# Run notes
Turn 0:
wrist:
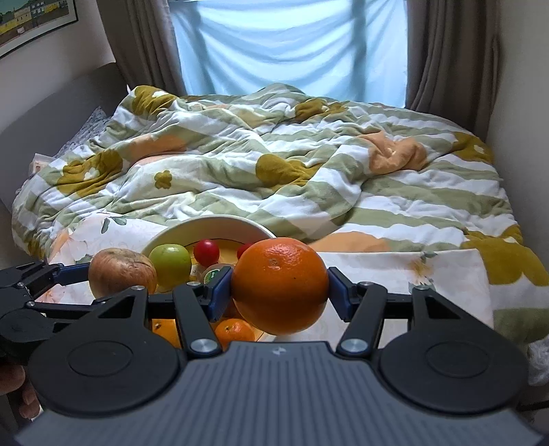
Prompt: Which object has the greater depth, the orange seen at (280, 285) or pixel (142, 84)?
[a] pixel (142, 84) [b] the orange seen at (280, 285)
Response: a

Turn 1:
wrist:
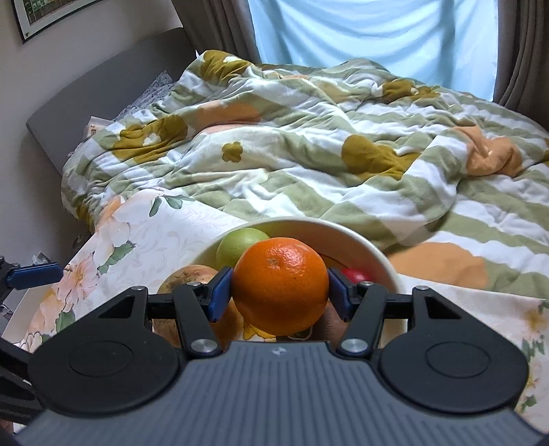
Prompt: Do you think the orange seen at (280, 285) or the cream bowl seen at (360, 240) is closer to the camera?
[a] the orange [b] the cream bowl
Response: a

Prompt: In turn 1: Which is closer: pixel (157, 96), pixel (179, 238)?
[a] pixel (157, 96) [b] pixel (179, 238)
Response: b

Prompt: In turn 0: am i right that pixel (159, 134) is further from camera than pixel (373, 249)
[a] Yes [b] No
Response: a

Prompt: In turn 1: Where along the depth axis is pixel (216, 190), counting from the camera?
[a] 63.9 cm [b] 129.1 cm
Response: a

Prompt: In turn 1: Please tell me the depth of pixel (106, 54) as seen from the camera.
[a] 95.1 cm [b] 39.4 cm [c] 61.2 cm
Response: a

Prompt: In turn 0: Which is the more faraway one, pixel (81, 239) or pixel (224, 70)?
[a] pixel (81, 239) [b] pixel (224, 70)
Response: b

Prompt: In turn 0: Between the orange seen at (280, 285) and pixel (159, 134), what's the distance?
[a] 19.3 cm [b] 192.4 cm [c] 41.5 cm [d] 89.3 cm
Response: d

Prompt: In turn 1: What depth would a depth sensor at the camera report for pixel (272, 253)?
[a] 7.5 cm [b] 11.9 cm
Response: b

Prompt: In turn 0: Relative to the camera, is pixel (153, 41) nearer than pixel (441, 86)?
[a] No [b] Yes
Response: a

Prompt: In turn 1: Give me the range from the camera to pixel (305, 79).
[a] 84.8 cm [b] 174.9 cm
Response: a

